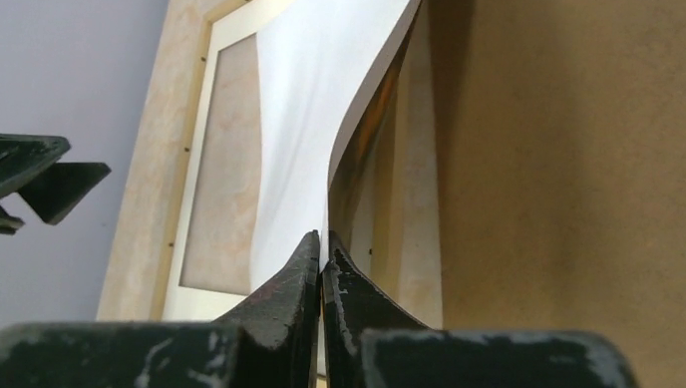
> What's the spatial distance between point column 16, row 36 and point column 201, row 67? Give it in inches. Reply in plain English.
Estimated: 11.5 in.
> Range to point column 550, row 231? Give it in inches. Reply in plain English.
It's roughly 9.9 in from the lens.
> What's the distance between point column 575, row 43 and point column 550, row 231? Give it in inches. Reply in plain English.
Best guess: 4.7 in.
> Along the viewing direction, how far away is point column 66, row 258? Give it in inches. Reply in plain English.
26.2 in or so.
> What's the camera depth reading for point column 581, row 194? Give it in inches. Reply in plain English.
Around 9.7 in.
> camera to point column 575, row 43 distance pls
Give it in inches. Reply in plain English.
Roughly 10.5 in from the viewpoint.
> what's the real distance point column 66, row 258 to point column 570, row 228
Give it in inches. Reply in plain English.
About 27.9 in apart.
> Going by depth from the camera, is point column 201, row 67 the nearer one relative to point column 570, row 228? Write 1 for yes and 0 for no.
0
